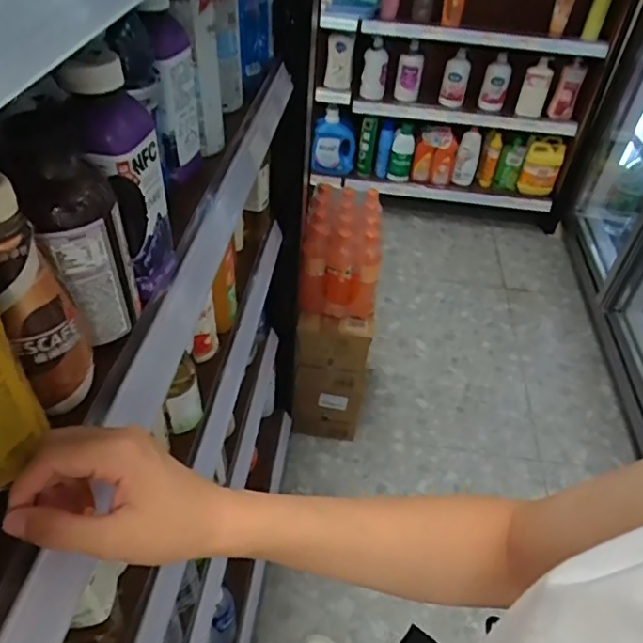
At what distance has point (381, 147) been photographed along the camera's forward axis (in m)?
2.651

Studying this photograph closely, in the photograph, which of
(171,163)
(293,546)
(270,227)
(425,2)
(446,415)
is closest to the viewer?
(293,546)

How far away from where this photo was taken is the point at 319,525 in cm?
35.0

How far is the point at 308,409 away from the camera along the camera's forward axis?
65.15 inches

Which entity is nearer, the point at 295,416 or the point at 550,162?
the point at 295,416

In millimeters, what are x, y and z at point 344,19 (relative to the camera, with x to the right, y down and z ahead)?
(93, -1214, 2288)

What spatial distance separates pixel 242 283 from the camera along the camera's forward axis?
3.626 ft

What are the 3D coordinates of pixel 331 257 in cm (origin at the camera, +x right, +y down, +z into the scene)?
(2.4, -15.4, 136.3)

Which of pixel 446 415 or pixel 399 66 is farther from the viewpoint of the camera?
pixel 399 66

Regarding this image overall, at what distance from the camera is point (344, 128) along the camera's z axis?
259.6 centimetres

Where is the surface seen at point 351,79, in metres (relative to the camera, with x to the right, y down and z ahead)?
(0.127, -1.042, 2.451)

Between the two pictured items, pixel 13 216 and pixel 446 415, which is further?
pixel 446 415

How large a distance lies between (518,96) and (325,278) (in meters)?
1.542

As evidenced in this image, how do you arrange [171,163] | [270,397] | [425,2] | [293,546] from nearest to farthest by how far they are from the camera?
[293,546]
[171,163]
[270,397]
[425,2]

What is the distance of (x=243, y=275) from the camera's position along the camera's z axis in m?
1.113

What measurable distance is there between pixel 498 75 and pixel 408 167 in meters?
0.573

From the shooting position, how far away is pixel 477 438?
1752mm

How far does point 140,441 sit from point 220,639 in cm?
88.3

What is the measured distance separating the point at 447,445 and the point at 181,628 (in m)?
1.085

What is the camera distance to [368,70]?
249.6 centimetres

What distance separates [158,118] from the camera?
0.561 metres

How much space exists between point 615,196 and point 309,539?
2379 mm

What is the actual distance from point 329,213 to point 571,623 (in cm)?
120.0
